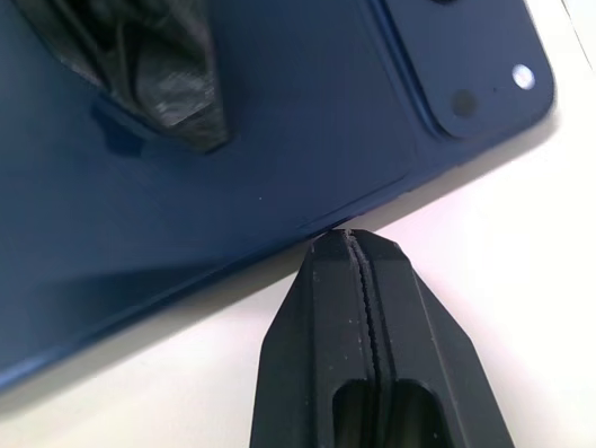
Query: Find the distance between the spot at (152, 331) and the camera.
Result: 9.1 centimeters.
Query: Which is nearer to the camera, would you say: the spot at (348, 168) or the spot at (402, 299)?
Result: The spot at (402, 299).
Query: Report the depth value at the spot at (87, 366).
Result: 8.9 centimeters.
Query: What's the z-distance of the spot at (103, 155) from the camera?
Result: 8.6 centimeters.
